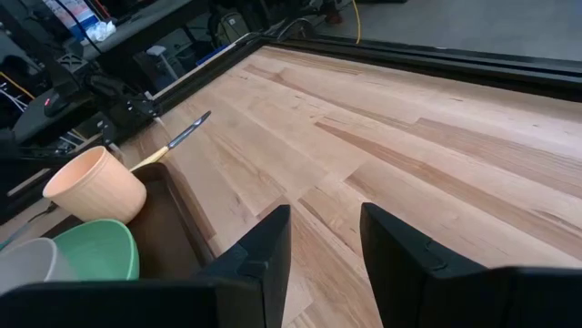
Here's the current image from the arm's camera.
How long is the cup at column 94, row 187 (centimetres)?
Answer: 11.4
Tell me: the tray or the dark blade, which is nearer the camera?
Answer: tray
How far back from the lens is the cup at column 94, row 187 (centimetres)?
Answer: 35.1
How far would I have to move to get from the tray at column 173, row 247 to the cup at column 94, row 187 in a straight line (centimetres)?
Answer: 12.4
